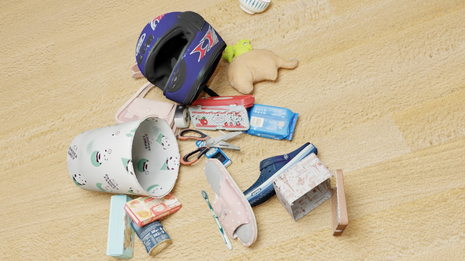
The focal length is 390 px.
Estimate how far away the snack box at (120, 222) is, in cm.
111.4
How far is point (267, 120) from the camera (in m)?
1.120
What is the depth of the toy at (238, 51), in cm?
128.5
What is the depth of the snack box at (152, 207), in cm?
108.9
